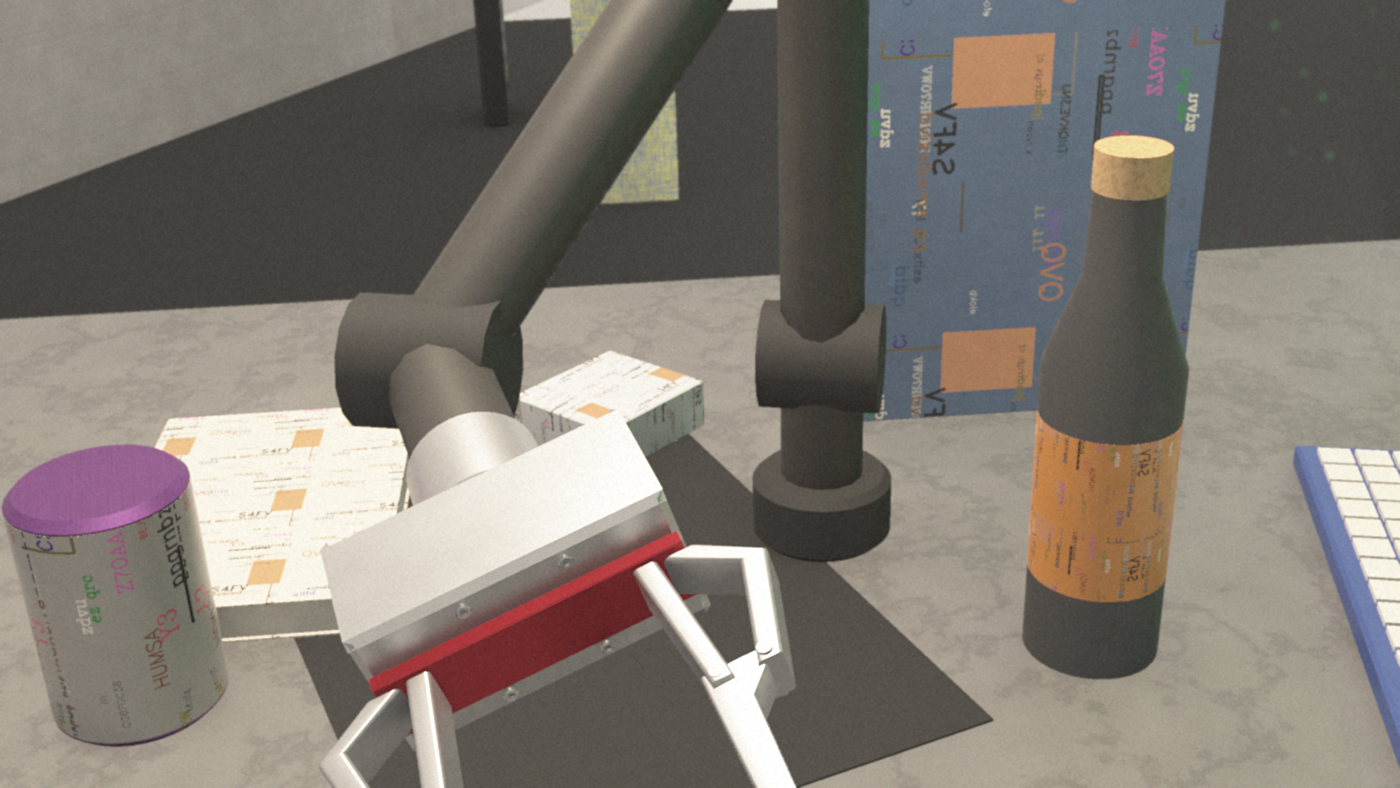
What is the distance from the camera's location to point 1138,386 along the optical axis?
62.6 centimetres

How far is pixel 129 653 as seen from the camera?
2.106 feet

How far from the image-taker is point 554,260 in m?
0.613

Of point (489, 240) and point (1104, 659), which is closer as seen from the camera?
point (489, 240)

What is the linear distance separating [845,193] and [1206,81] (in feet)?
0.862

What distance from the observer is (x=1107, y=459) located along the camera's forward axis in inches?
25.20

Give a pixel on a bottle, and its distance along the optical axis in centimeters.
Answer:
(1108, 433), 63.5 centimeters

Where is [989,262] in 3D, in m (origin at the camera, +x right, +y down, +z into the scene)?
(0.163, -0.074, 0.884)

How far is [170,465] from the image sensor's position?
0.657m

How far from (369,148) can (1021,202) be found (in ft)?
10.249

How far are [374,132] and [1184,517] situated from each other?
3369 mm

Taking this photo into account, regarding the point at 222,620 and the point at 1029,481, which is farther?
the point at 1029,481

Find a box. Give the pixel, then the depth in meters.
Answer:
(621, 386), 0.904 meters

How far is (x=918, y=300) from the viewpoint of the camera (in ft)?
2.921

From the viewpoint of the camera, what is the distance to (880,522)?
30.69 inches

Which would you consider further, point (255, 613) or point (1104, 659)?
point (255, 613)

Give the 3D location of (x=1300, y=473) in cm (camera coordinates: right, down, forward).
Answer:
(31.9, 4.2, 83.4)

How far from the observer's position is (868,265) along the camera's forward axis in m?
0.879

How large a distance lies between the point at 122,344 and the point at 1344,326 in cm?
81.3
